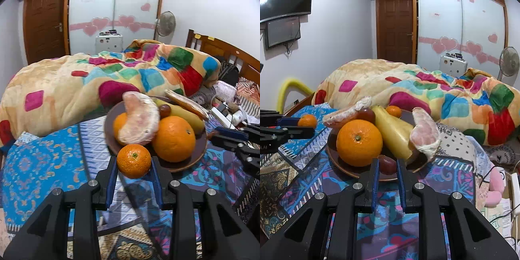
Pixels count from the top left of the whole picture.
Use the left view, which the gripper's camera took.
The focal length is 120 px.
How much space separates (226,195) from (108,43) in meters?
1.735

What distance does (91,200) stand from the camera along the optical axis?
2.45 inches

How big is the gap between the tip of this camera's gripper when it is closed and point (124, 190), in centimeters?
5.7

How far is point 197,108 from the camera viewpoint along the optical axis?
196 mm

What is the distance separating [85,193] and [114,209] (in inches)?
3.69

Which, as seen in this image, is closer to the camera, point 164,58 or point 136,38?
point 164,58

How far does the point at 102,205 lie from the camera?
0.064m

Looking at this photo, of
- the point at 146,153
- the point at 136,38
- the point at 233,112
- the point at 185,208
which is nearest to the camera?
the point at 185,208

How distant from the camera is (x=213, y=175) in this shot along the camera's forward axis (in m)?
0.163

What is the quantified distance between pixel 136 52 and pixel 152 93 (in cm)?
65.0

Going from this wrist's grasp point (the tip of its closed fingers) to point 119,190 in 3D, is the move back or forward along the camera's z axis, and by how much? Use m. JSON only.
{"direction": "forward", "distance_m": 0.024}

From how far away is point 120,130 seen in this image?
14.9cm

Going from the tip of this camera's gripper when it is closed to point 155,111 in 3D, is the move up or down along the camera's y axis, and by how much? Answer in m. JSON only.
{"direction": "up", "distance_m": 0.057}

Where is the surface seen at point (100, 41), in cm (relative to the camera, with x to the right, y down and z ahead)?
(-38.6, -113.7, 124.6)

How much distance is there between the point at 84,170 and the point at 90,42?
6.414 feet

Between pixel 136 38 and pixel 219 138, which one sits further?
pixel 136 38

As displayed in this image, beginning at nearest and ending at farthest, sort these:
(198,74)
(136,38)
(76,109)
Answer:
(76,109), (198,74), (136,38)

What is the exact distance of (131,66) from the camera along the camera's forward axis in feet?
1.865

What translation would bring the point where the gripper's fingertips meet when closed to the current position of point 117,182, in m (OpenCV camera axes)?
(-0.024, 0.041, 0.033)

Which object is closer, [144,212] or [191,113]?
[144,212]

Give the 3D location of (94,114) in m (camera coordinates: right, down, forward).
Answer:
(-0.120, -0.050, 0.399)

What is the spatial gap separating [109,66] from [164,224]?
2.210ft

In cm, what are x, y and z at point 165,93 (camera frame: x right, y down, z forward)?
(7.5, -7.7, 24.6)

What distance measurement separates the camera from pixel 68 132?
0.228 meters

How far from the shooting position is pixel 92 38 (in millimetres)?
1411

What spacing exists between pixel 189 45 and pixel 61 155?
5.906ft

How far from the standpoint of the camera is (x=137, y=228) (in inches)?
4.59
